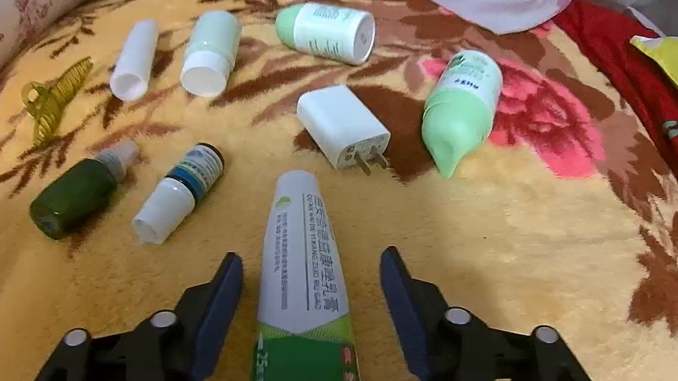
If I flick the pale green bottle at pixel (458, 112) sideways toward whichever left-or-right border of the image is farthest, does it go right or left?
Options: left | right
left
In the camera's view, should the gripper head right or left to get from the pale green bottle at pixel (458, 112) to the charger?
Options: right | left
left
